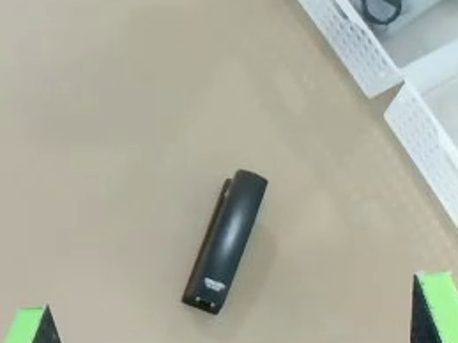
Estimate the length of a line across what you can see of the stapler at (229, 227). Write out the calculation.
Actual size ~ 11.8 cm
Endpoints: (200, 308), (250, 172)
Size in the image = sqrt((250 - 200)**2 + (308 - 172)**2) = 145 px
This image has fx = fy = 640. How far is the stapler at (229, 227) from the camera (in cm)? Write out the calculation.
Depth = focal length * actual size / size in the image = 640 * 11.8 / 145 = 52.1 cm
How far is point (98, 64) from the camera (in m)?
0.605
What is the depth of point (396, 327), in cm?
54.4
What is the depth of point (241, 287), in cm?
53.8
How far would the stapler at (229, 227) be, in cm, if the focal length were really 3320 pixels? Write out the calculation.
Depth = focal length * actual size / size in the image = 3320 * 11.8 / 145 = 270.2 cm
